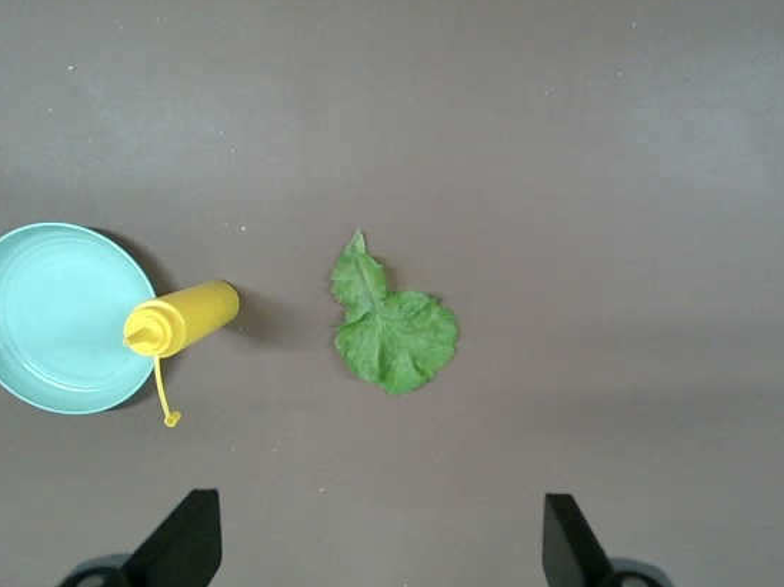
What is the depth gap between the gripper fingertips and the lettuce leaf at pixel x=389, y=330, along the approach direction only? 15.9 inches
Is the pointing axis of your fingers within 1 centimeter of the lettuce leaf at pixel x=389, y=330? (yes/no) no
